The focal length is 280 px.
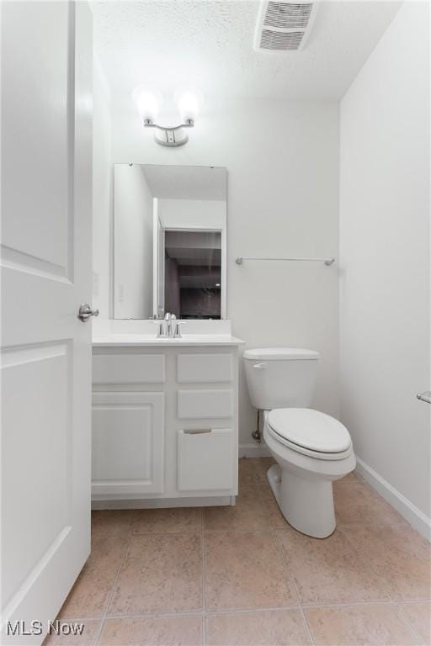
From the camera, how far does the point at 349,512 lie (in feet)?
4.30

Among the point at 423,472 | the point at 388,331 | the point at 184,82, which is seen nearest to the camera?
the point at 423,472

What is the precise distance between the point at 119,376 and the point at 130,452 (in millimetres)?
326

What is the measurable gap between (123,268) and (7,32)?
120 centimetres

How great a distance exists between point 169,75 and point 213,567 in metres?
2.38

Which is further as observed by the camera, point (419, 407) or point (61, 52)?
point (419, 407)

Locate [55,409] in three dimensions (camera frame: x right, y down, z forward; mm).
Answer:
(-441, 238, 787)

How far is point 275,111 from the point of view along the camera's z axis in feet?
6.02

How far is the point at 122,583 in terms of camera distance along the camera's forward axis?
3.11 ft

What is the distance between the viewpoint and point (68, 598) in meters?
0.89

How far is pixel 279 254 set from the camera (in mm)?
1855

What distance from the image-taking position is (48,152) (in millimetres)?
733

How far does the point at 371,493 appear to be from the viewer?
1.46 meters

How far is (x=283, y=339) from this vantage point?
1849 millimetres

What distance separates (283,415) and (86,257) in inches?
41.4

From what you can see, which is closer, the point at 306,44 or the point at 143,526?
the point at 143,526

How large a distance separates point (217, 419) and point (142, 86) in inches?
72.5

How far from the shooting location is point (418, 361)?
1.22 m

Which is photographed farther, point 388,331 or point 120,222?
point 120,222

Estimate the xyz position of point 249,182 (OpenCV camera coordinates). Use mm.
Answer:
(221, -908, 1844)

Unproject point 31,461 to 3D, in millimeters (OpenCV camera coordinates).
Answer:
(-442, 333, 684)

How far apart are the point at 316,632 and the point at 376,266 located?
1.48m

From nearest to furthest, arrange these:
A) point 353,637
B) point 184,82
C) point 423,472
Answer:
point 353,637, point 423,472, point 184,82
